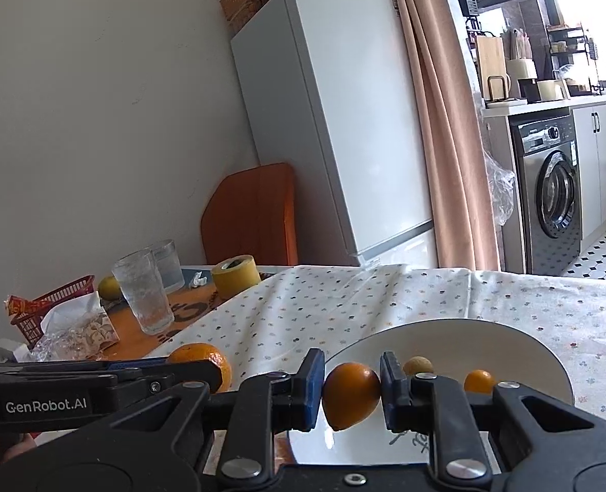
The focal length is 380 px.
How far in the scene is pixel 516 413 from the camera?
0.220ft

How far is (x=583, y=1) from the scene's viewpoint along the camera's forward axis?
1705mm

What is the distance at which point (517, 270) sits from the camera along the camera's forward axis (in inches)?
59.81

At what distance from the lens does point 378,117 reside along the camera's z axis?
3.606 ft

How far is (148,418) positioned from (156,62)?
151.4cm

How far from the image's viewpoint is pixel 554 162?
4.947ft

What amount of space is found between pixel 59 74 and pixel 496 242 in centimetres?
176.5

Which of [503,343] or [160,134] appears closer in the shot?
[503,343]

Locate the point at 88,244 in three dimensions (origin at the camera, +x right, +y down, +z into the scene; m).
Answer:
(-0.797, -0.016, 1.253)

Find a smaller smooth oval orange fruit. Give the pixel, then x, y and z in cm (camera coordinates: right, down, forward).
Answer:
(350, 393), at (1.4, 4.7, 11.5)

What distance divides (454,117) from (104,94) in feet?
4.110

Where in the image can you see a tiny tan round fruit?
(416, 366)

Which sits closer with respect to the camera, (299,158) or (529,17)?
(299,158)

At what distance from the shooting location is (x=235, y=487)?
0.168 ft

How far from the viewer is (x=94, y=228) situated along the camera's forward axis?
1259 mm

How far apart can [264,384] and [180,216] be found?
55.49 inches

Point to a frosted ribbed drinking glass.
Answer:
[143, 297]

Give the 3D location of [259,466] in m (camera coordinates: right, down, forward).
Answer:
(-0.008, 0.037, 0.057)

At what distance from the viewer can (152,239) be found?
1373mm

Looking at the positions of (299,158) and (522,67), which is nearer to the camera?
(299,158)

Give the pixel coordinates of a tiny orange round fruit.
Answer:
(479,382)
